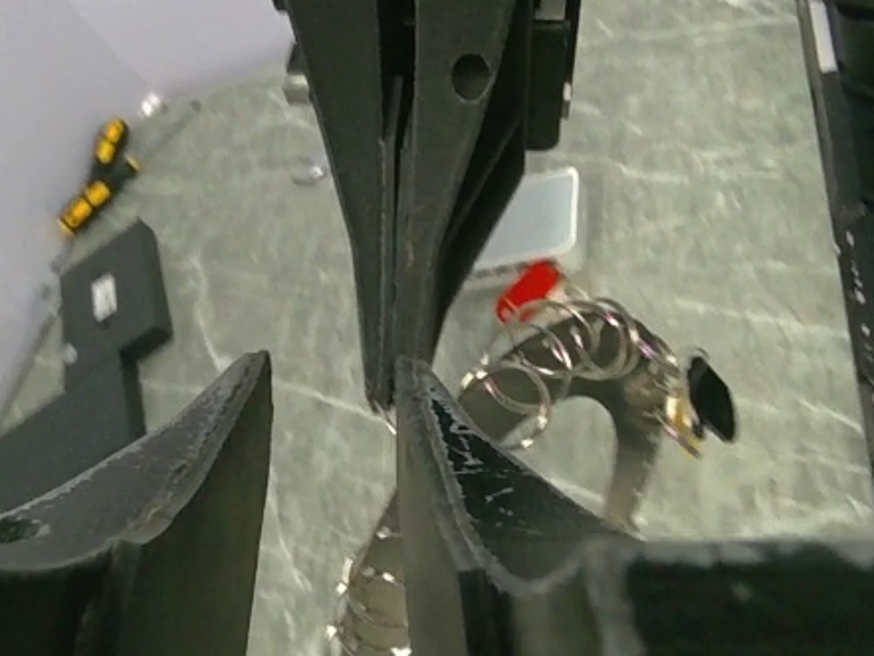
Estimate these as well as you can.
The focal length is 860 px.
How far is the red-tagged key at pixel [542, 278] displaced sideways from the gripper fingers?
(a) 0.113 metres left
(b) 0.113 metres right
b
Compute the distance along the gripper's forward axis from the finger tips to the red-tagged key at pixel [542, 278].
(a) 0.258 metres
(b) 0.375 metres
a
